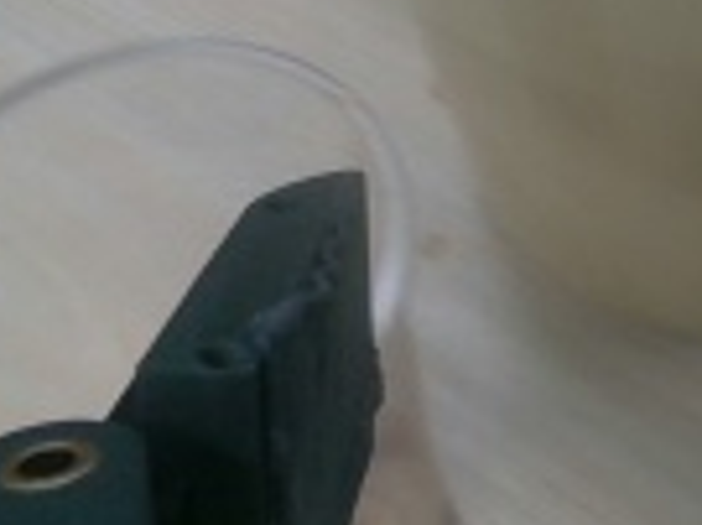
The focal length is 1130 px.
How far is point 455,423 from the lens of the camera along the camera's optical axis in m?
0.220

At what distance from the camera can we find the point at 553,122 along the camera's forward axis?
0.580 ft

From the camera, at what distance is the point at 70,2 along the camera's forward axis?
12.60 inches

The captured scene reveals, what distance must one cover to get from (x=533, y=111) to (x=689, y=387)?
0.068m

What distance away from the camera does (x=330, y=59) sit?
0.932 feet

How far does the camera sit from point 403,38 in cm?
28.2

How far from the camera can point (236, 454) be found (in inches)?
2.93

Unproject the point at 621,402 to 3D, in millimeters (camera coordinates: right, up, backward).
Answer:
(52, -27, -213)

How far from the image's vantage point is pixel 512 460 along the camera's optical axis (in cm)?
21.3

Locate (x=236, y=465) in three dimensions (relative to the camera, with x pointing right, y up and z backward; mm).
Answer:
(-7, -13, -75)

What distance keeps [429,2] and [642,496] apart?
9.6 cm

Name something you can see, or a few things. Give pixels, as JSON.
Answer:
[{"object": "cup", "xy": [70, 309]}]

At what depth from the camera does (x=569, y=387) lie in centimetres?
21.8
